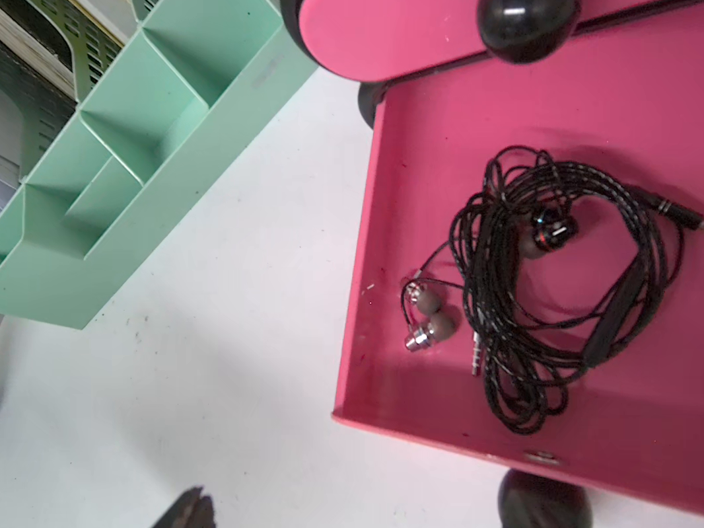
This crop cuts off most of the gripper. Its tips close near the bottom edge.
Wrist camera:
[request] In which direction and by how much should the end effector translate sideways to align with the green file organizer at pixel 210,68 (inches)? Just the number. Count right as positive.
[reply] -4.5
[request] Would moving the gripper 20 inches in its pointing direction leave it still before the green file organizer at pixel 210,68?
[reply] No.
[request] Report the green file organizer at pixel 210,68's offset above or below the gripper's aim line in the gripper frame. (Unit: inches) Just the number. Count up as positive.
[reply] 2.3
